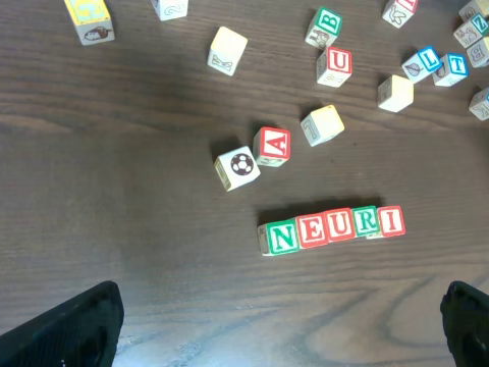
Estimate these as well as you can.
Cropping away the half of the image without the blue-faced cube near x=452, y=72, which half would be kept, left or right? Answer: right
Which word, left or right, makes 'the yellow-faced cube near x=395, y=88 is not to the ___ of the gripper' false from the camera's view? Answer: right
